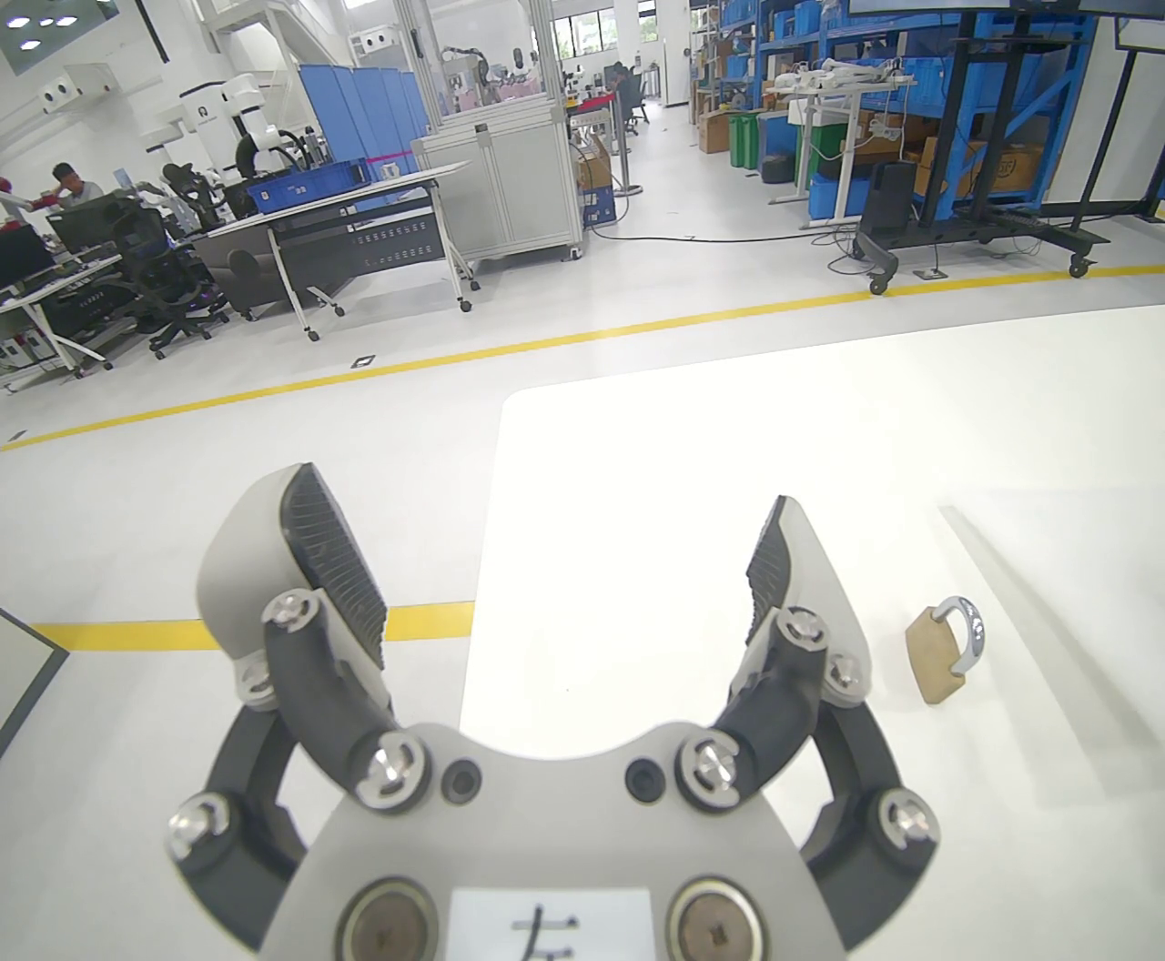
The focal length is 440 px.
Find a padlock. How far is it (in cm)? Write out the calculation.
Location: (942, 650)
Endpoints: (934, 606), (961, 686)
Size in pixels = sqrt((961 - 934)**2 + (686 - 606)**2) = 84 px
True size ~ 4.2 cm
Depth = focal length * true size / size in pixels = 440 * 4.2 / 84 = 22.0 cm
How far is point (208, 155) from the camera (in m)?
2.877
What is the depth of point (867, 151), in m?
2.381
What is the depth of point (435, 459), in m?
1.633
